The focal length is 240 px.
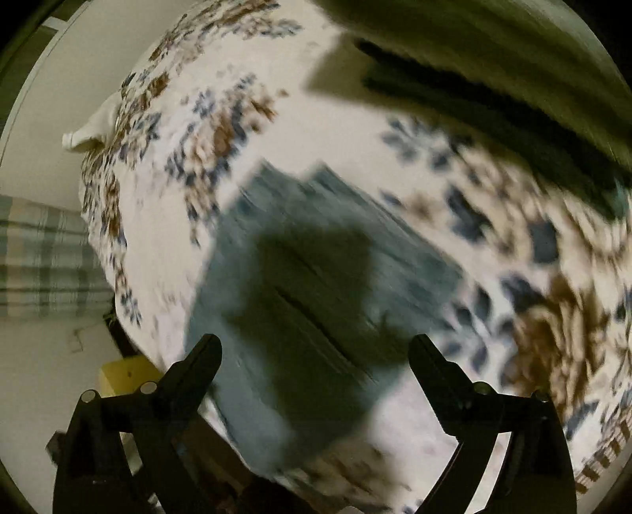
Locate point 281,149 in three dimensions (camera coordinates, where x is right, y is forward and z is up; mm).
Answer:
(-34, 230, 123)

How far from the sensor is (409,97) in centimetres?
17.5

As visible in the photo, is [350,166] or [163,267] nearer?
[350,166]

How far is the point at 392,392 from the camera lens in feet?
0.620

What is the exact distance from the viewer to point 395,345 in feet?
0.628

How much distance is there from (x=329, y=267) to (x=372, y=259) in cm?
3.9

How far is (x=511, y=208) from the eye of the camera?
0.147 meters

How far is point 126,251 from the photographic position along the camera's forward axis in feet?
1.236

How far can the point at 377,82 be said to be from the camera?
181 mm

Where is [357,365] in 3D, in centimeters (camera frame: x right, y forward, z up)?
(3.9, 20.5, -8.8)

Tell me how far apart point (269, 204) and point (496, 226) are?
0.211 m

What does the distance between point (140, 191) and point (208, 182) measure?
0.207 m

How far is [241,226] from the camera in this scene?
25.0cm

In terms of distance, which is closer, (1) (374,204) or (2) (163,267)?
(1) (374,204)

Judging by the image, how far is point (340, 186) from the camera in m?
0.210

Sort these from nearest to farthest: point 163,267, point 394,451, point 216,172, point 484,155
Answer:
point 484,155
point 394,451
point 216,172
point 163,267

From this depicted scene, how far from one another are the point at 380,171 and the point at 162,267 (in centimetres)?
32.0
